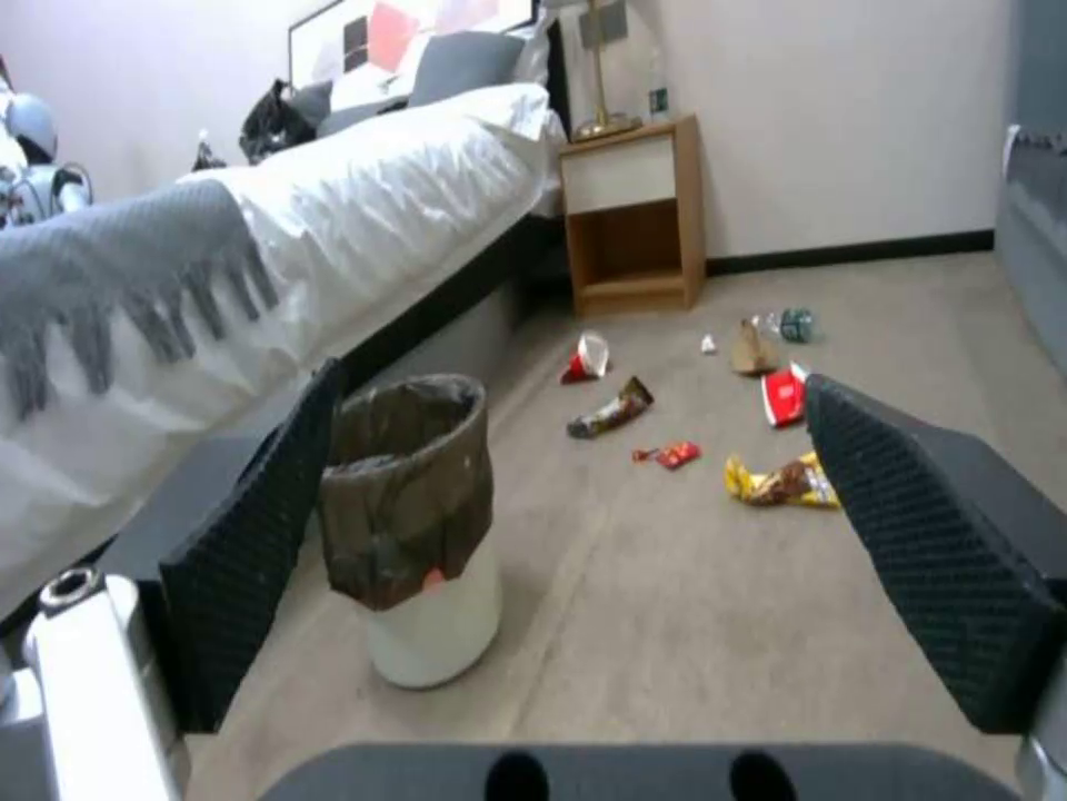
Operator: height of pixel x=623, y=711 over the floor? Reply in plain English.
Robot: Its height is 0.0 cm.
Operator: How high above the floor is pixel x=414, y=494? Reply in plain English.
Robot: It's 21.9 cm up.
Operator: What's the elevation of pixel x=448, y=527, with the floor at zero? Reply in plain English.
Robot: It's 17.2 cm up.
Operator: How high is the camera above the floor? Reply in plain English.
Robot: It's 49.0 cm up.
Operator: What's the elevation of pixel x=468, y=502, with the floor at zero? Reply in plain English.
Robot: Its height is 17.9 cm.
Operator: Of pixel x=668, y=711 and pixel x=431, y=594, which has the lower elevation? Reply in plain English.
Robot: It's pixel x=668, y=711.
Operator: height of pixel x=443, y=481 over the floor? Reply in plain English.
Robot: Its height is 21.7 cm.
